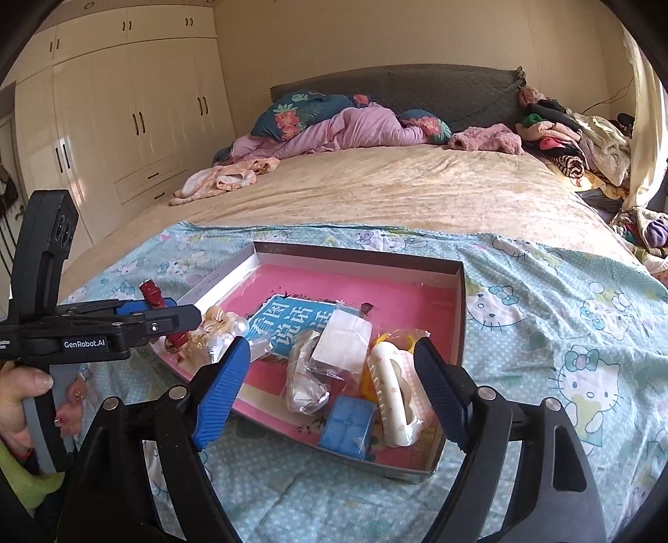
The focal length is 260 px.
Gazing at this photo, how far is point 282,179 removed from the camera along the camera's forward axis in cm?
91.1

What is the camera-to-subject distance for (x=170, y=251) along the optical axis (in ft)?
1.654

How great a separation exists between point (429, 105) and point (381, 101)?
365mm

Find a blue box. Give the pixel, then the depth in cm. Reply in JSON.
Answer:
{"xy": [347, 424], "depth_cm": 14.6}

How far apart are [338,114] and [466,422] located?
1.576 metres

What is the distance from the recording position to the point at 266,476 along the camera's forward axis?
0.144 meters

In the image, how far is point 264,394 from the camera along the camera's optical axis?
0.658ft

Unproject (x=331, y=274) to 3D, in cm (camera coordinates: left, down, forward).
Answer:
(0.1, 0.0, 34.0)

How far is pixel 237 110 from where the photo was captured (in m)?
2.335

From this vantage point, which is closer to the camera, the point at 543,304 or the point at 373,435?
the point at 373,435

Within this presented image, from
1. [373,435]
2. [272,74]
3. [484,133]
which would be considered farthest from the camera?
[272,74]

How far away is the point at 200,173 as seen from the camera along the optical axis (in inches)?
41.23

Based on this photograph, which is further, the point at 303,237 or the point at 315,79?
the point at 315,79

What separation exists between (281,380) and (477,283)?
0.815 feet

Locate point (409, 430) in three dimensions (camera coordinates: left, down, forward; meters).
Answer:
(-0.049, 0.098, 0.135)

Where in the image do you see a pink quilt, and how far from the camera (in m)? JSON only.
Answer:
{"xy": [355, 125], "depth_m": 1.257}

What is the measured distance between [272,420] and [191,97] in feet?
9.564

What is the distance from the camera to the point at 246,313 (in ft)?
0.973

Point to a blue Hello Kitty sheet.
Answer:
(564,334)

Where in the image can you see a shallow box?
(459, 317)

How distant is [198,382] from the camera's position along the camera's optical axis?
8.1 centimetres
